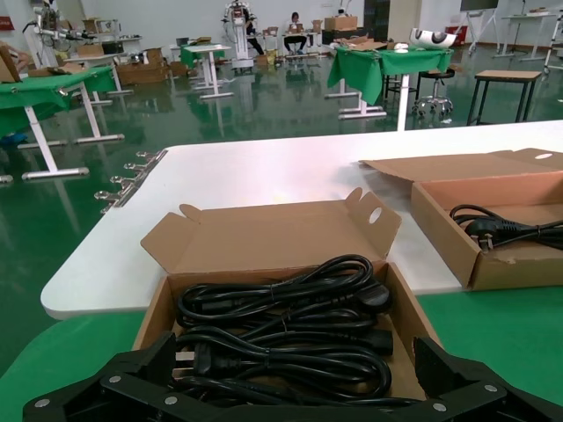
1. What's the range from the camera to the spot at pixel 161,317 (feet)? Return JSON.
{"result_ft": 1.1}
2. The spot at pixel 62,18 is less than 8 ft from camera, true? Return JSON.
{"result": false}
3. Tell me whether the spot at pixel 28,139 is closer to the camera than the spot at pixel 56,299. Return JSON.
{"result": false}
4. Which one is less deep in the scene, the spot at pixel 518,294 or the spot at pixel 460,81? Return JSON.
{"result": "spot at pixel 518,294"}
